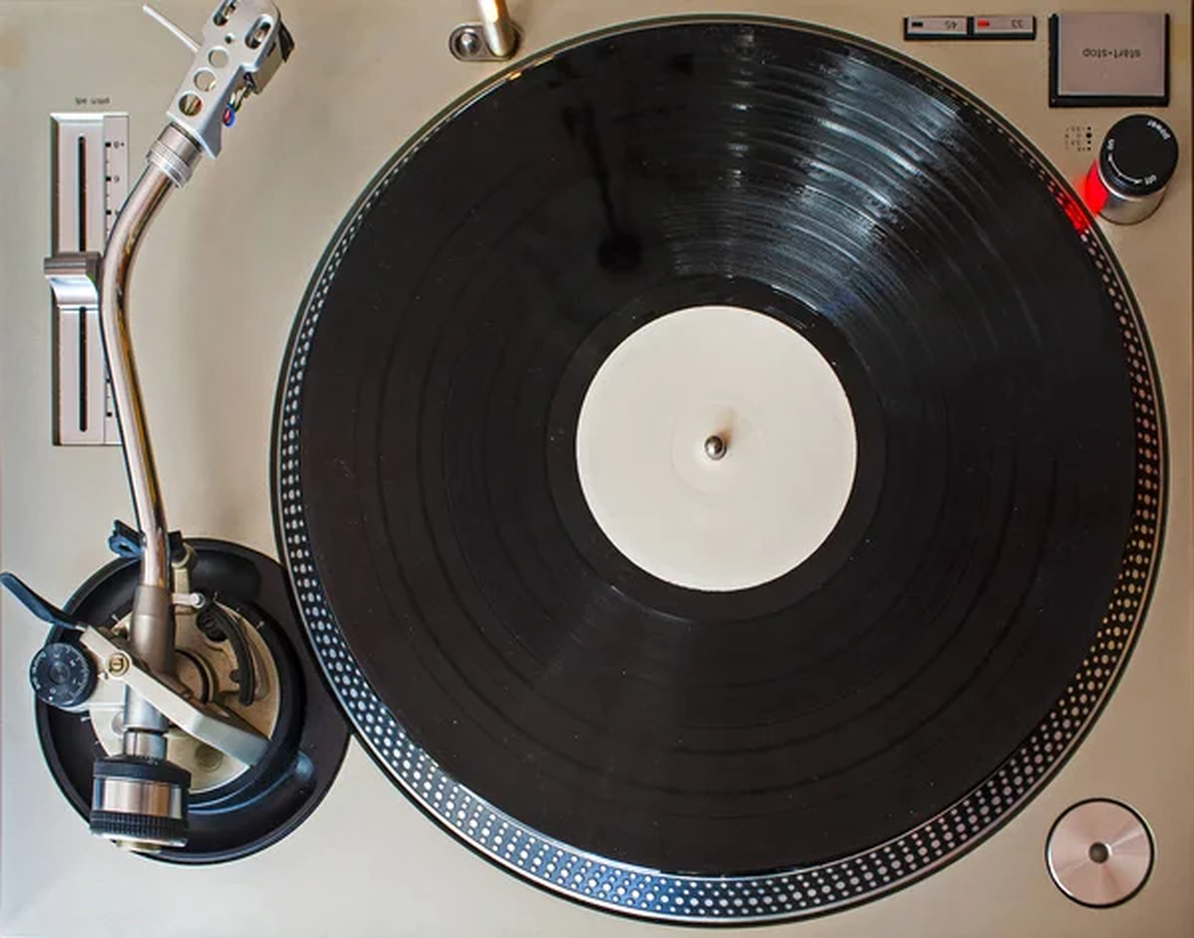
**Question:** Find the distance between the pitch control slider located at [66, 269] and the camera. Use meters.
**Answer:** 0.656 meters

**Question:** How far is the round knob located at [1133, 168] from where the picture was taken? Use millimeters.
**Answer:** 643 millimeters

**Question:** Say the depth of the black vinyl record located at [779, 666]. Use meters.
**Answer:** 0.626 meters

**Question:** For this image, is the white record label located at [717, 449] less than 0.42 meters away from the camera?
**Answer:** no

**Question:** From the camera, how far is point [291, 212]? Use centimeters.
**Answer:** 68.6 centimeters

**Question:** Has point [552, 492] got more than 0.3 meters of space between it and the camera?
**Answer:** yes

